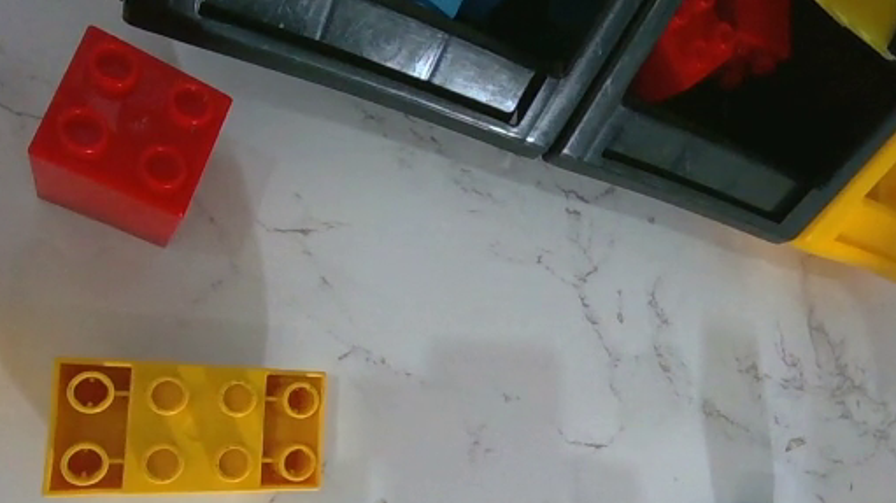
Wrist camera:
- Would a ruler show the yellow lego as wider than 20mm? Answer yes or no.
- Yes
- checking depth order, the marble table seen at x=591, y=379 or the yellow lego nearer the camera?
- The yellow lego
